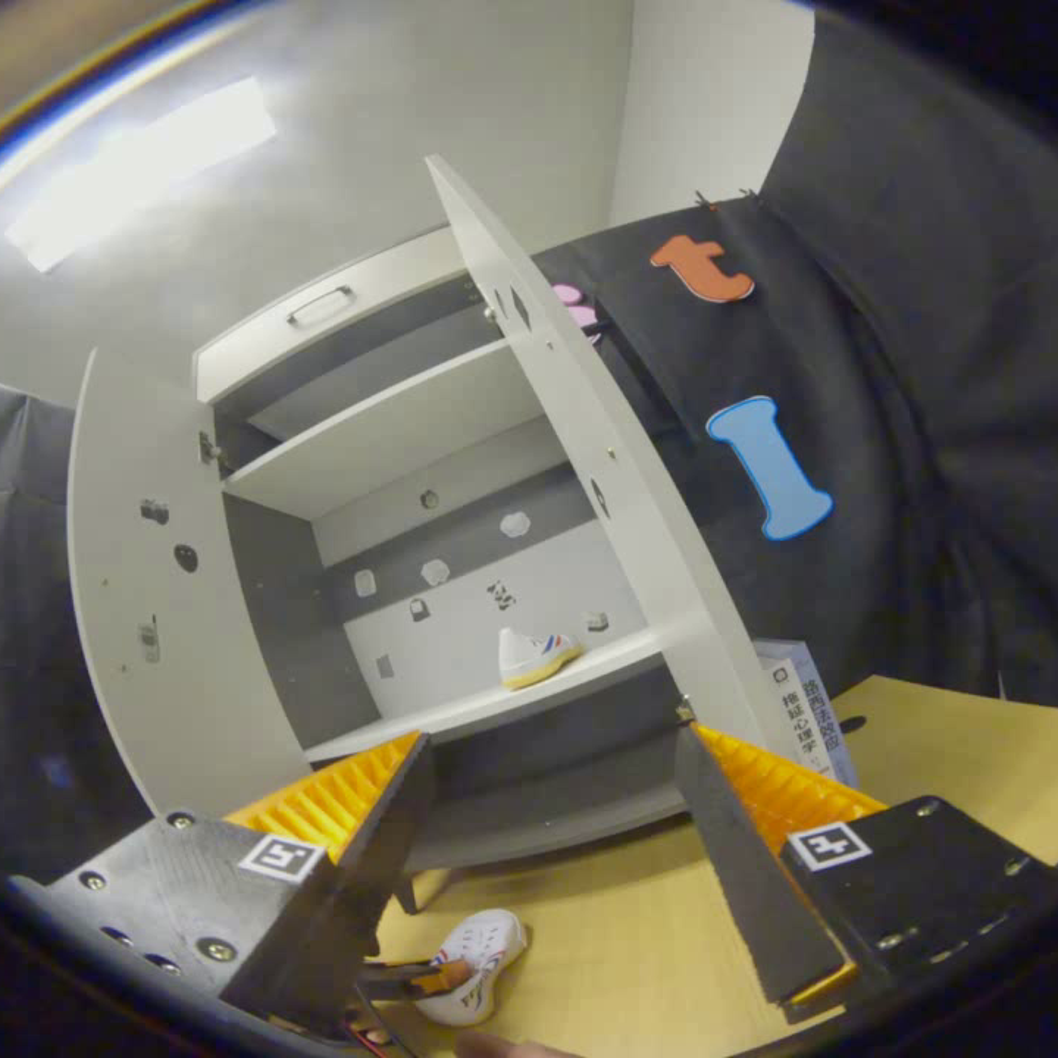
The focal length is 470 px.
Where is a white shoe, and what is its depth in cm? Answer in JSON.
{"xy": [535, 659], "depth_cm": 53.5}
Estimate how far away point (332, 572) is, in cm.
83.1
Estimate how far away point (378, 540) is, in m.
0.83
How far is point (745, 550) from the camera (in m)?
0.86
